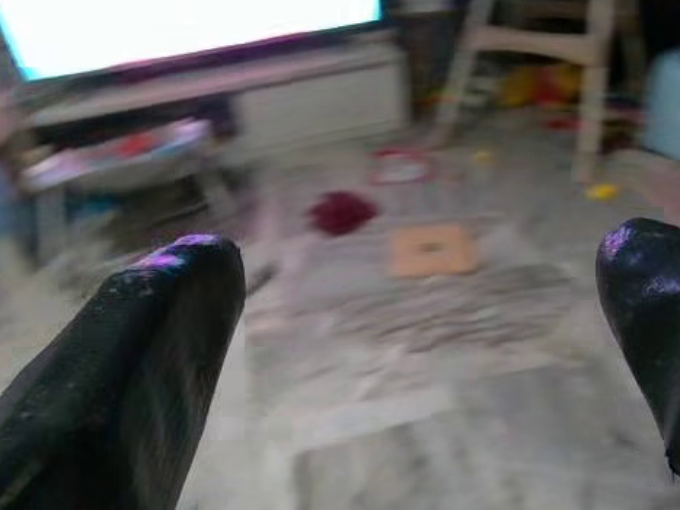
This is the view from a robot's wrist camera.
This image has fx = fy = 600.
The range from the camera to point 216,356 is 9.5 cm.
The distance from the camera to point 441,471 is 99.0 cm.
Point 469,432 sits 103.8 cm from the camera.
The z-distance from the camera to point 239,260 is 10.7 cm.
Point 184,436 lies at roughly 8.1 cm from the camera.
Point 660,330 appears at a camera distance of 7.6 cm.
